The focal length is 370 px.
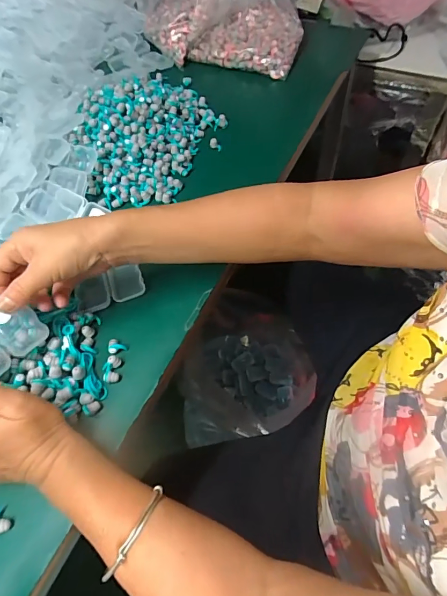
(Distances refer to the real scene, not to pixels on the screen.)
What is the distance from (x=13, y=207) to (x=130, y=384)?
26.6 centimetres

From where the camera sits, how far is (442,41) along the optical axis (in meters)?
0.751

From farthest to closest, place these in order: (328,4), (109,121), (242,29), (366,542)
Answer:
(328,4)
(242,29)
(109,121)
(366,542)

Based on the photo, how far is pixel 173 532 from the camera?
10.94 inches

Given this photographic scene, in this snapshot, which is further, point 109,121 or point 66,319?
point 109,121

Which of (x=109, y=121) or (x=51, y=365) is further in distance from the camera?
(x=109, y=121)

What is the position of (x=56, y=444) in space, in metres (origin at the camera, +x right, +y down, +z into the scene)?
(-0.133, 0.116, 0.311)

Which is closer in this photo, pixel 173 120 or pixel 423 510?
pixel 423 510

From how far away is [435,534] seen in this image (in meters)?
0.236

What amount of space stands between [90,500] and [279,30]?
2.417 feet

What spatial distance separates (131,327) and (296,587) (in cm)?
26.7

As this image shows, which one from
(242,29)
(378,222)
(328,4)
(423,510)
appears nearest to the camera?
(423,510)

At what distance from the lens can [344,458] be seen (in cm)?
39.5

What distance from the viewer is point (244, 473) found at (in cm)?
51.5

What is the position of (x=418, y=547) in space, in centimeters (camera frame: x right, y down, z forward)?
(12.9, 16.3, 25.1)

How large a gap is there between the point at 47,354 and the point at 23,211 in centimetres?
17.9

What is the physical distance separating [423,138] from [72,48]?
754 millimetres

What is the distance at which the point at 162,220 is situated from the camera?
33.4cm

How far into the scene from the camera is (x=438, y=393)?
0.882ft

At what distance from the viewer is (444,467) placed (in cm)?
24.6

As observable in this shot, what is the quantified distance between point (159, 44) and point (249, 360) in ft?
2.297

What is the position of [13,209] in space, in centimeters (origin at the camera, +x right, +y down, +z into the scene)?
(-25.3, -10.9, 45.6)

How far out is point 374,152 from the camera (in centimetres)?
126.8
